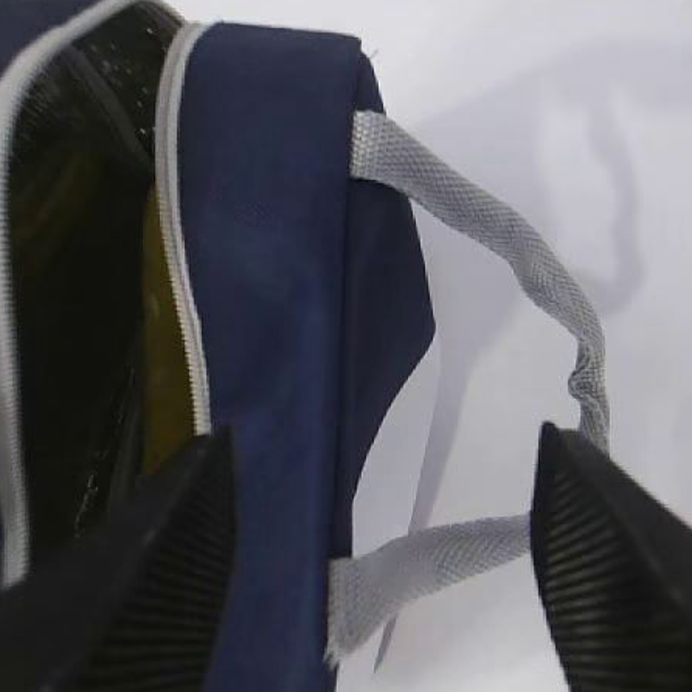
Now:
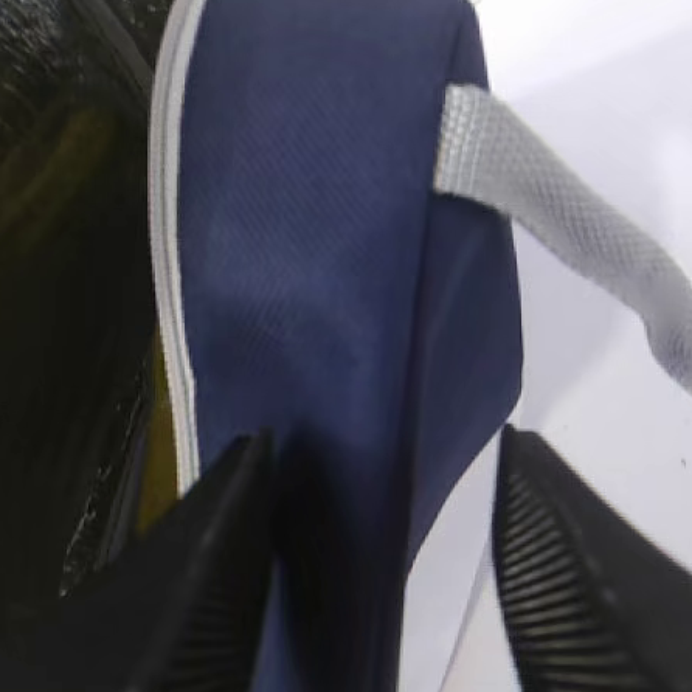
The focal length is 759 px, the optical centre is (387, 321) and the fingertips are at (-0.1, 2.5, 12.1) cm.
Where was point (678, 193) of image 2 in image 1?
[560, 184]
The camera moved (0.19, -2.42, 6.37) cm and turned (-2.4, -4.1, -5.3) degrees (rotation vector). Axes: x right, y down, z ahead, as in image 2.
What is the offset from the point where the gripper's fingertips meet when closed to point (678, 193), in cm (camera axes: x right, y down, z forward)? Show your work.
In image 1: (560, 184)
Lens distortion: small
Corrected for the turn = (560, 184) rotated by (2.4, 4.1, 5.3) degrees = (634, 168)
Shift in x = 634 - 678 = -44 px
Pixels from centre = 634 - 387 = 247 px
Depth = (focal length × move right - pixels from centre × move ahead) / shift = (759 × 0.19 - 247 × 6.37) / (-44) = (144.21 - 1573.39) / (-44) = -1429.18 / (-44) = 32.5 cm
Right of the camera = (x - centre x) × depth / focal length = (678 - 387) × 32.5 / 759 = 12.5 cm
Down from the camera = (y - centre y) × depth / focal length = (193 - 321) × 32.5 / 759 = -5.5 cm
Offset = (right, down, depth) - fingertips = (12.5, -5.5, 32.5) - (-0.1, 2.5, 12.1) = (12.6, -8.0, 20.4) cm
Would the fingertips close on that exact spot? no
